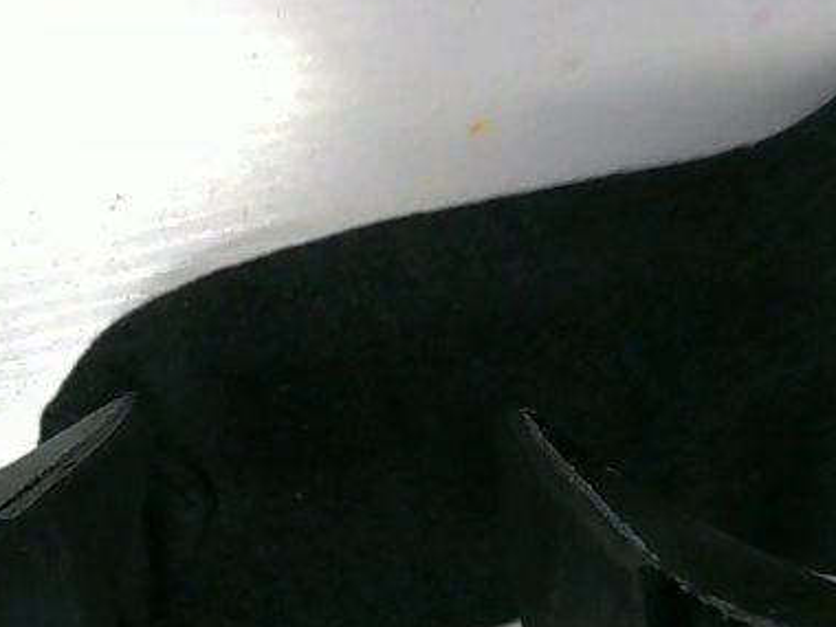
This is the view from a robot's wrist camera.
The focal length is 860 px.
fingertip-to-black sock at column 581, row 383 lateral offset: 2 in right
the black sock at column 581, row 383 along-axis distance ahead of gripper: 1 in
